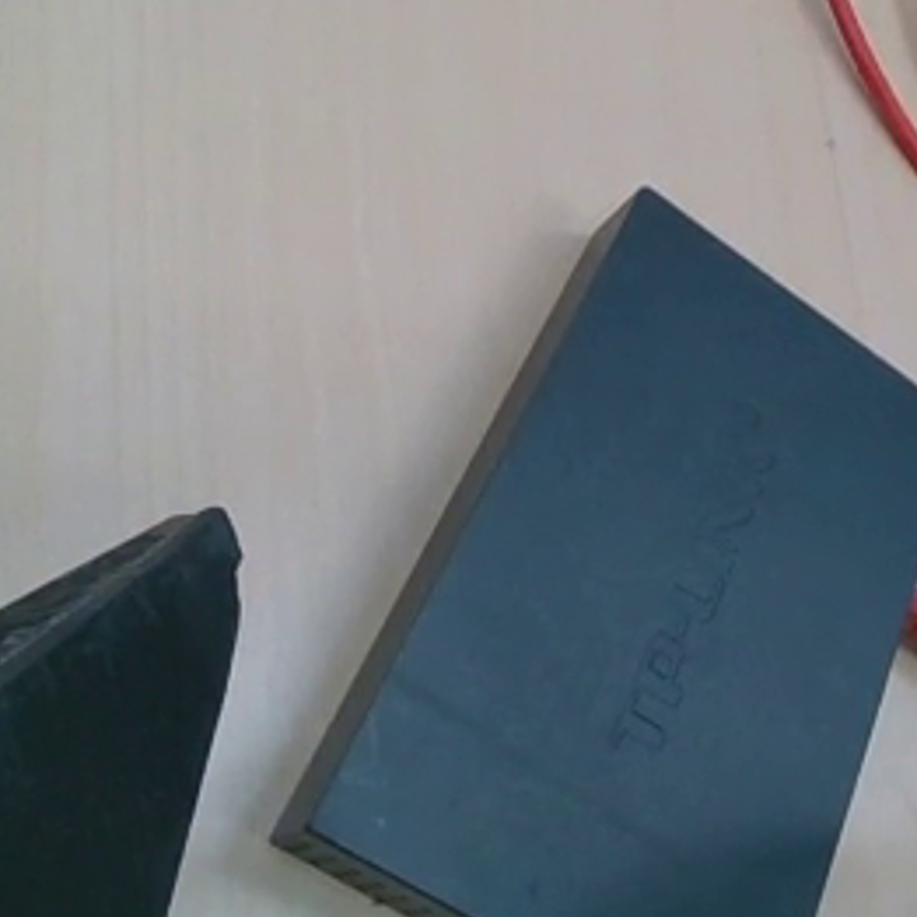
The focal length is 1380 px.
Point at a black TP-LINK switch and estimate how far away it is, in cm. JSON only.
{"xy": [589, 754], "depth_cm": 25.4}
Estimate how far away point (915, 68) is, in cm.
40.9
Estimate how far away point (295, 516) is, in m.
0.27
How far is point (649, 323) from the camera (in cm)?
29.6
